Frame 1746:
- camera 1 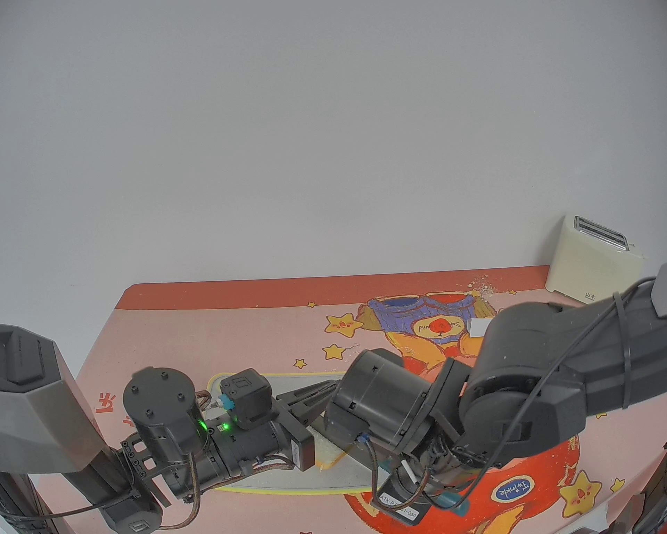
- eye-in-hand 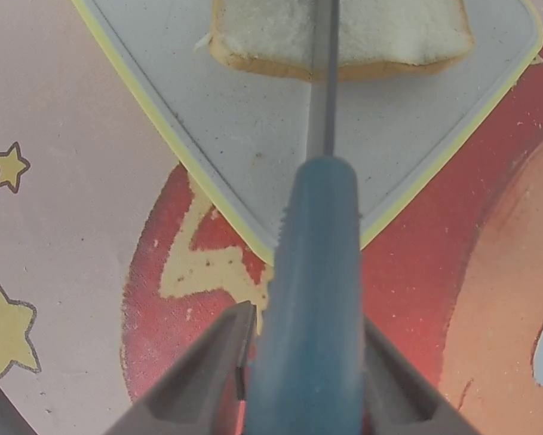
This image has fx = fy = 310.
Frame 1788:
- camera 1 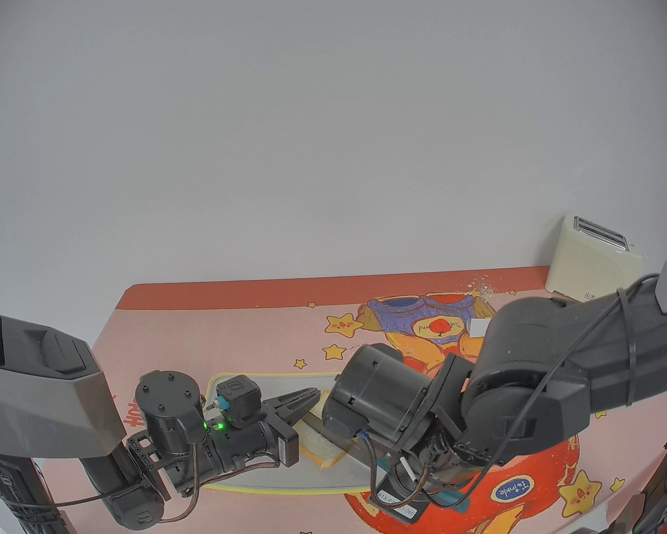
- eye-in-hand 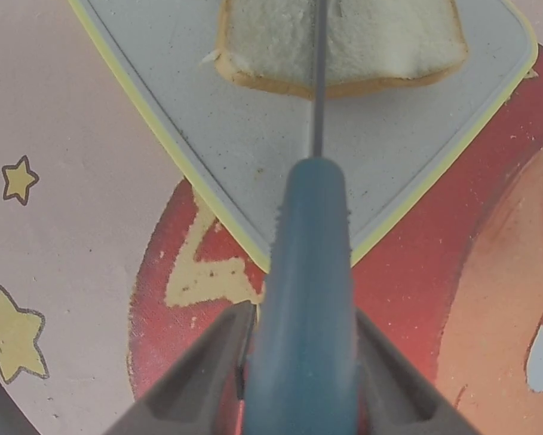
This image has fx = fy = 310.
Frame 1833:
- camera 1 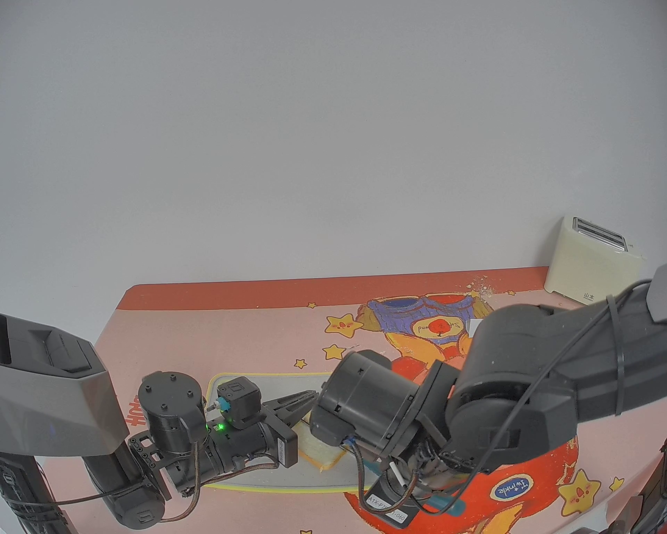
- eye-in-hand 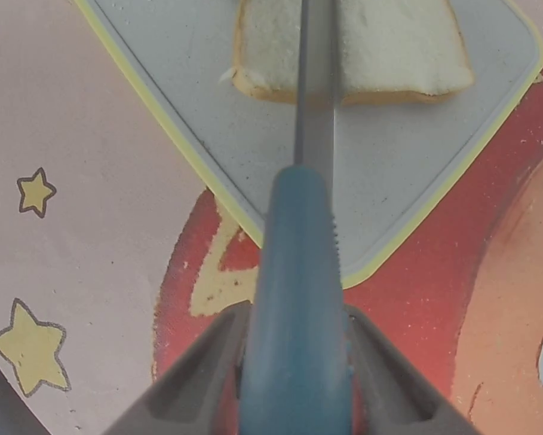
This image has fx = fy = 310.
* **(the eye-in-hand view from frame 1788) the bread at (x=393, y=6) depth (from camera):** 10.6 cm
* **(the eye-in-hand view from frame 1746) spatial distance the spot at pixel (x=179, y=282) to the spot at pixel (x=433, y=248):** 9.9 cm
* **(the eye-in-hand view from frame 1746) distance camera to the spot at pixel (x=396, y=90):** 11.3 cm
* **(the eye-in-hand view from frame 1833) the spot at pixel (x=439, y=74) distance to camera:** 11.0 cm
